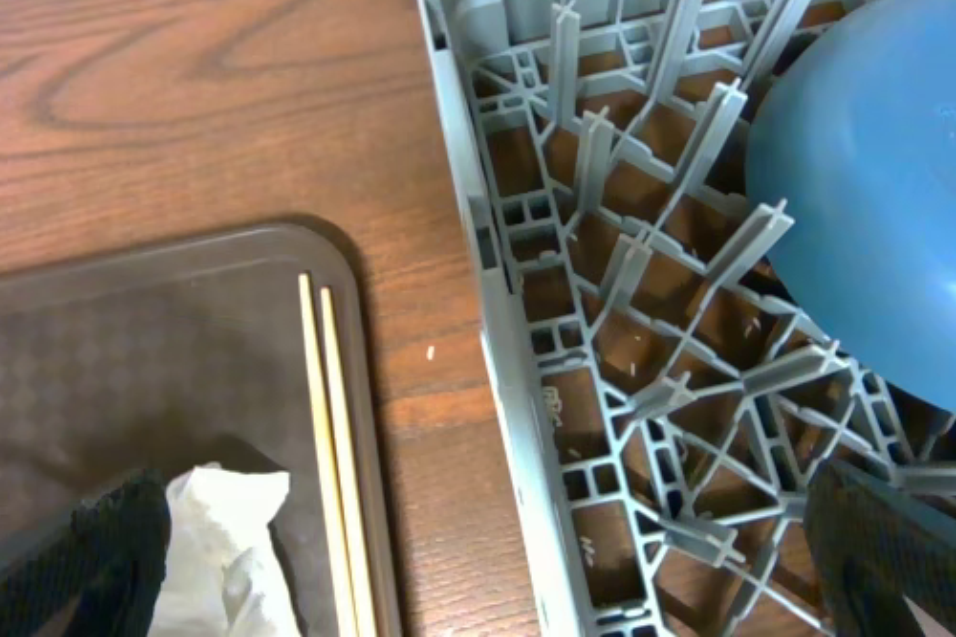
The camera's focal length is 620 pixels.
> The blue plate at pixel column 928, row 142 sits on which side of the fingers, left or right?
right
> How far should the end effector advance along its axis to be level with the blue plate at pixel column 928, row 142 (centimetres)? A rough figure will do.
15
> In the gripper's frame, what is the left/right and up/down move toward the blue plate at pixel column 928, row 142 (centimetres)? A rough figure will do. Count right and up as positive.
15, 3
